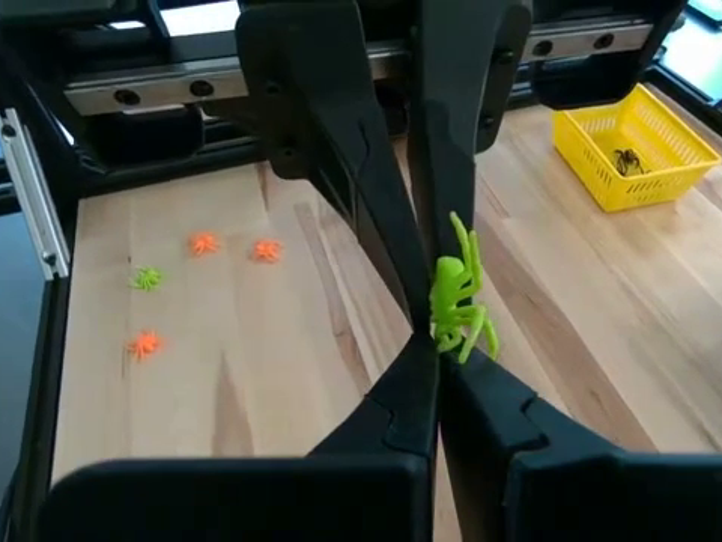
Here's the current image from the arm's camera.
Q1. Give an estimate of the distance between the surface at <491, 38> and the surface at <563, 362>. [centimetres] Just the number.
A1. 31.9

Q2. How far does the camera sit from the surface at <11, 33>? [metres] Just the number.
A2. 0.117

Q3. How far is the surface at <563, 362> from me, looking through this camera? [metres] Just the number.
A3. 0.379

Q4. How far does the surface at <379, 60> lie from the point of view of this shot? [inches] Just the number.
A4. 5.3

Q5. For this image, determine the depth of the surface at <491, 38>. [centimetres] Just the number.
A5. 11.8

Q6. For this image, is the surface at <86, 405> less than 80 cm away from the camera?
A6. yes

